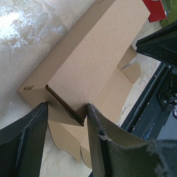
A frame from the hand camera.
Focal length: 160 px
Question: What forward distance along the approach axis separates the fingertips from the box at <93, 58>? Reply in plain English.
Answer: Along the gripper's pointing direction, the box at <93, 58> lies ahead of the fingertips by 3.9 centimeters.

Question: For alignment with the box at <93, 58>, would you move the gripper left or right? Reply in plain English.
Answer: Compared with the jaws, the box at <93, 58> is off to the right.

